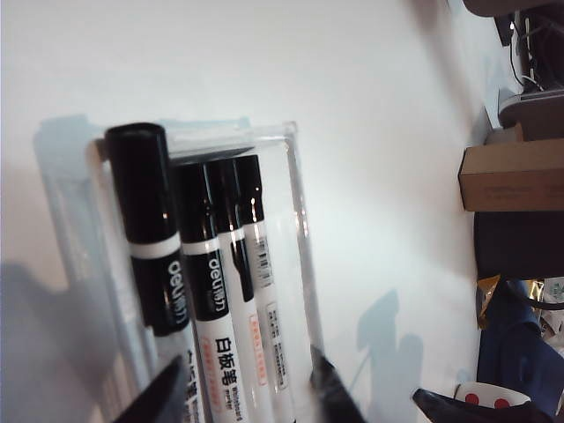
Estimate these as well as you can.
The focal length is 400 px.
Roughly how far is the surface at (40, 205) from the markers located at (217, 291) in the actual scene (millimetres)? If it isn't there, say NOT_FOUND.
About 70 mm
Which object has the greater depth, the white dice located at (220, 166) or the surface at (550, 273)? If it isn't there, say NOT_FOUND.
NOT_FOUND
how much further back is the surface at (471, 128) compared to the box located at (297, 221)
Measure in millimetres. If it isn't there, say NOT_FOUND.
About 356 mm
